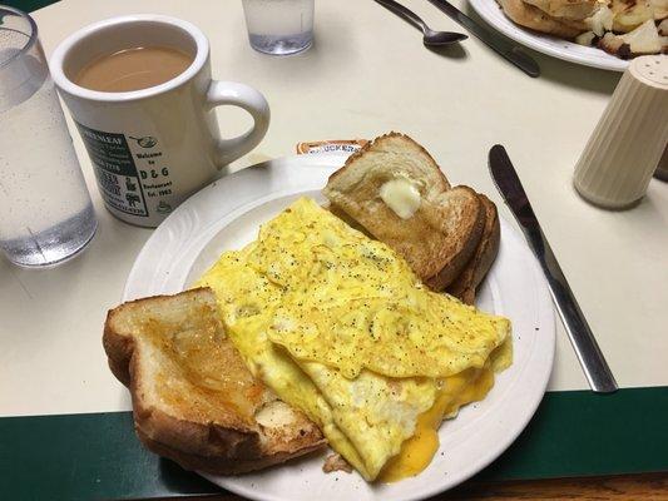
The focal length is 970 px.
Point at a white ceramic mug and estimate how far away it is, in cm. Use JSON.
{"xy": [153, 119], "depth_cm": 52.6}
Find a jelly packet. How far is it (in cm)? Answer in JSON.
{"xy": [331, 145], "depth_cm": 64.7}
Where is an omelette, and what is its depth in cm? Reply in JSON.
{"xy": [355, 338], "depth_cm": 48.0}
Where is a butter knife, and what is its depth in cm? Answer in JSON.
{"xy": [552, 274], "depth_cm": 56.4}
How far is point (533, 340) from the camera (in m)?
0.505
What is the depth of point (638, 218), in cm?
61.4
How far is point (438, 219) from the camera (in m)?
0.558
